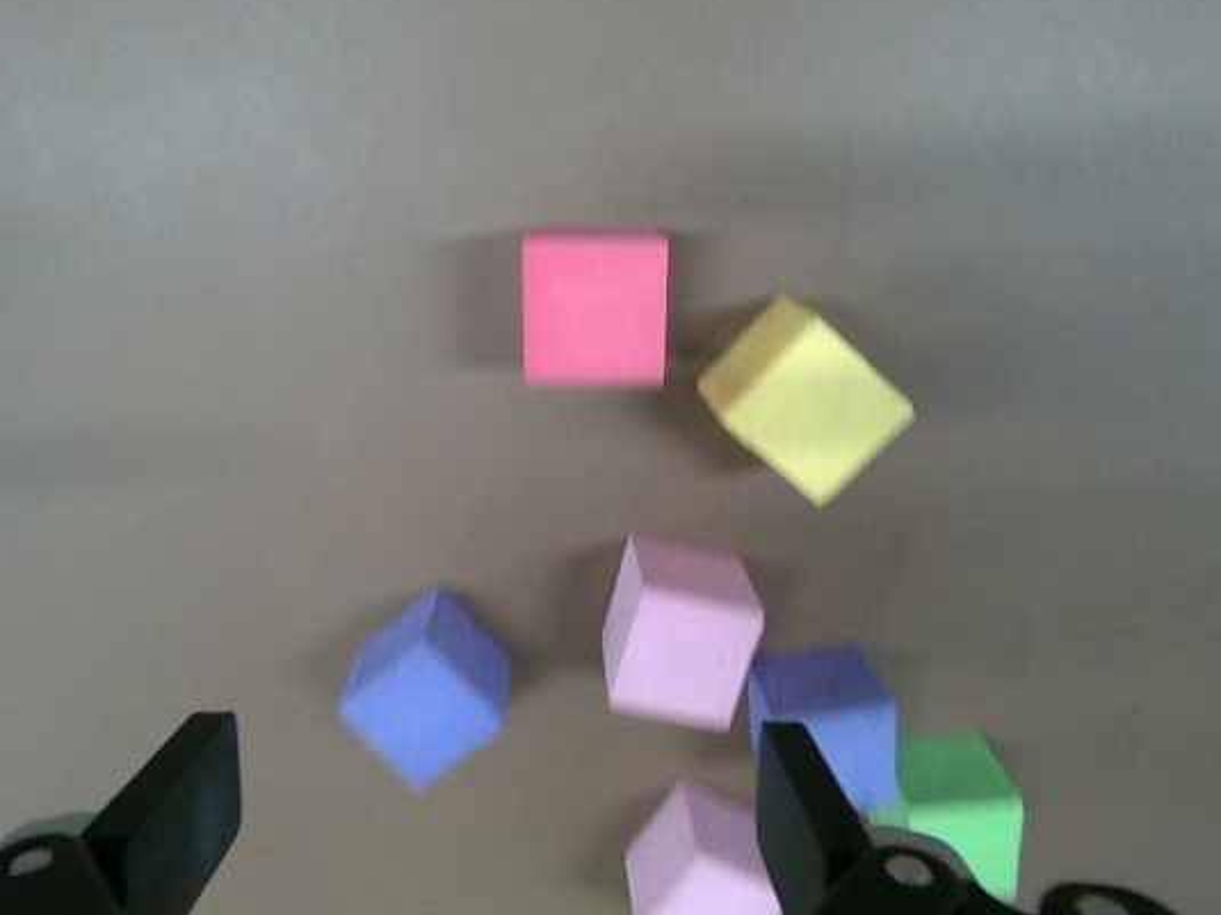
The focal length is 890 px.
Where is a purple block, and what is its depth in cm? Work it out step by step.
Pixel: (688, 621)
Edge pixels: (666, 718), (698, 548)
Span in pixels = √((698 - 666)² + (718 - 548)²) = 173 px
Physical span ≈ 8.7 cm
Distance = focal length · physical span / span in pixels = 890 · 8.7 / 173 = 44.8 cm
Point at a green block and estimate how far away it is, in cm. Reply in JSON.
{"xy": [961, 799], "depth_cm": 45.9}
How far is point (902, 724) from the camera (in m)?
0.50
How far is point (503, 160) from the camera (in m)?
0.41
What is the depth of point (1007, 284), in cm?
42.7
